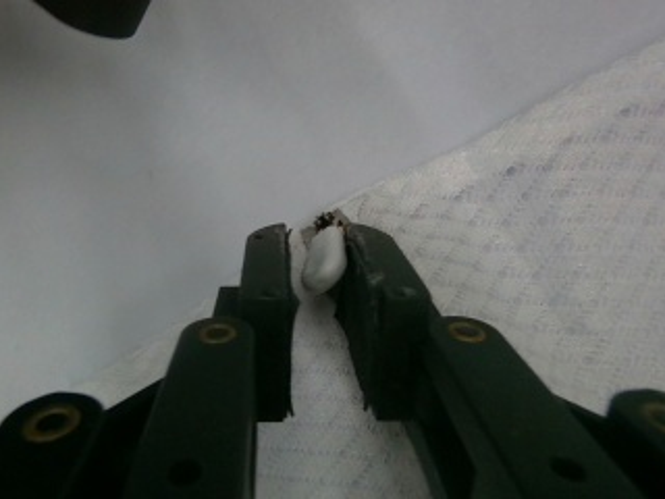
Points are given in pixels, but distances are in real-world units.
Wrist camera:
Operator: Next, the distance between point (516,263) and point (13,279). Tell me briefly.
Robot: Somewhere around 0.145 m.
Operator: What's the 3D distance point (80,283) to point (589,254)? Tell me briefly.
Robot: Estimated: 0.136 m.
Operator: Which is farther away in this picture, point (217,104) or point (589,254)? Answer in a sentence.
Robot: My answer is point (217,104).
